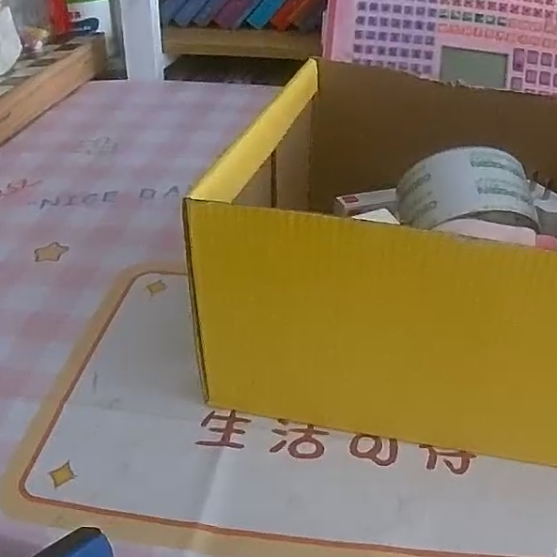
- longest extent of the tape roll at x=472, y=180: 8 cm
